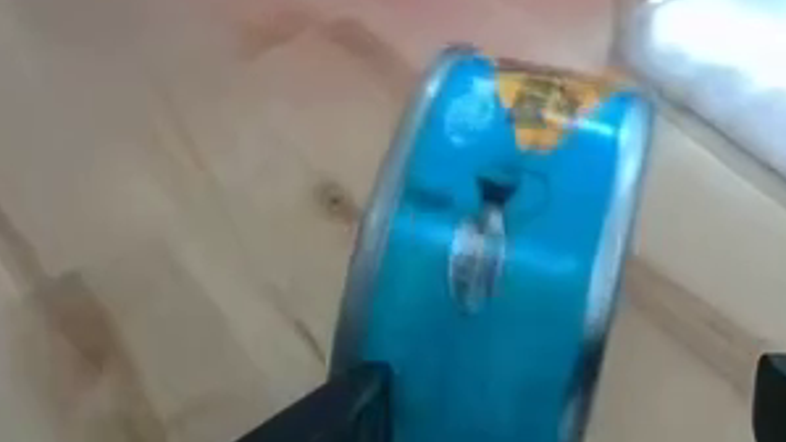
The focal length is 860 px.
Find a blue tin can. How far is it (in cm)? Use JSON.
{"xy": [495, 235], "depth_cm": 10.8}
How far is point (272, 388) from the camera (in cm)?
18.7
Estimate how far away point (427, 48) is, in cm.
26.5
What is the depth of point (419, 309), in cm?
10.7
